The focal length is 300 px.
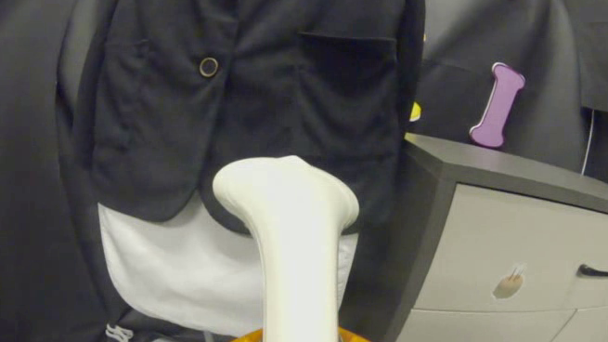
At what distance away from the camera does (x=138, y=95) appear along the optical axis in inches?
12.04

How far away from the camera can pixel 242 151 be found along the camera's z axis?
0.32 m

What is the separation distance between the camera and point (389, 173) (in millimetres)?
333

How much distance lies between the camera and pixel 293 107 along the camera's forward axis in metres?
0.31

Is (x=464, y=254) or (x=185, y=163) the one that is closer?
(x=464, y=254)

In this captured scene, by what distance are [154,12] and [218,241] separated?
0.35m

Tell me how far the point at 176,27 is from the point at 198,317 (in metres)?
0.45

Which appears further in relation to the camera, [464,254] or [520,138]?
[520,138]

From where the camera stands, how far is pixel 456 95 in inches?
30.13

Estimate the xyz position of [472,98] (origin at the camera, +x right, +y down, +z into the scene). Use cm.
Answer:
(49.1, -26.7, 76.3)

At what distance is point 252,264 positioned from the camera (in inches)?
13.33

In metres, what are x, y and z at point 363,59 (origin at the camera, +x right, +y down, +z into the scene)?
(0.062, -0.137, 0.295)

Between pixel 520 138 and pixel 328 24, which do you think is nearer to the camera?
pixel 328 24

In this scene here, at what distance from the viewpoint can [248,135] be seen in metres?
0.32

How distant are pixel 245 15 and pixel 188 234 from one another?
31.0 cm

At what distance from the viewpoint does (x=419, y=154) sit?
297mm

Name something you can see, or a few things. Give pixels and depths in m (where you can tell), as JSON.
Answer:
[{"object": "white steamer", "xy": [293, 282]}, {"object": "cabinet", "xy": [538, 282], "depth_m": 0.241}]

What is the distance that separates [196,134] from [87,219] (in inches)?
32.49
